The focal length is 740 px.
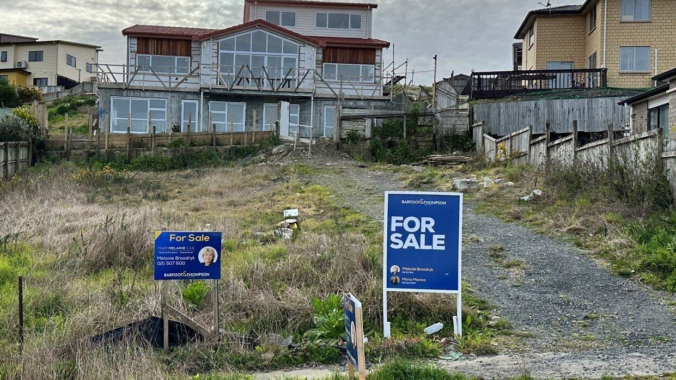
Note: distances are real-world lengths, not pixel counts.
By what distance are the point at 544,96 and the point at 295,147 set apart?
11.0 m

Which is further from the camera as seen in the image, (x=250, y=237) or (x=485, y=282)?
(x=250, y=237)

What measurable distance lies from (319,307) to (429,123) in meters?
23.6

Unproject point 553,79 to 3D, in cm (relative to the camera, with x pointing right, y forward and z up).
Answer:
(981, 3476, 507)

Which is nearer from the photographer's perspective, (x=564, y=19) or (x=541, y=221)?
(x=541, y=221)

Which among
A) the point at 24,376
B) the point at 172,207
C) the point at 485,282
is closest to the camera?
the point at 24,376

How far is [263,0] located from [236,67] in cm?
835

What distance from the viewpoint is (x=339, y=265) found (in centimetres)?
1170

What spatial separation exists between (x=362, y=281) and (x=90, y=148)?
24.2 m

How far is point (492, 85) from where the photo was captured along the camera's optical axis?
34.7 meters

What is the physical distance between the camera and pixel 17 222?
58.6 ft

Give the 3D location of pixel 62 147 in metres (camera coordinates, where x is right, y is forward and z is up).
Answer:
(-12.42, 32.35, 1.93)

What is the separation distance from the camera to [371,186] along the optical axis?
936 inches

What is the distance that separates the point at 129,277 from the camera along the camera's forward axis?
12150 mm

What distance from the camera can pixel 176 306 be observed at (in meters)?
10.2

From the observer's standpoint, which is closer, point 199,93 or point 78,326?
point 78,326

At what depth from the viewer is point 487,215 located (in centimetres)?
1842

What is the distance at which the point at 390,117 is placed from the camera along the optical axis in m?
33.8

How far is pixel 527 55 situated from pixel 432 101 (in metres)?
10.3

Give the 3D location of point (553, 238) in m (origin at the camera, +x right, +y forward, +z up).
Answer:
(4.40, 15.58, -1.00)

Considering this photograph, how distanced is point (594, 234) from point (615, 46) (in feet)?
83.5

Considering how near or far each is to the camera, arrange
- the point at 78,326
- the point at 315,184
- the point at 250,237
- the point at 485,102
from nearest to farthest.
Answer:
the point at 78,326 → the point at 250,237 → the point at 315,184 → the point at 485,102

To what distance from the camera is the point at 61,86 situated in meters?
65.1
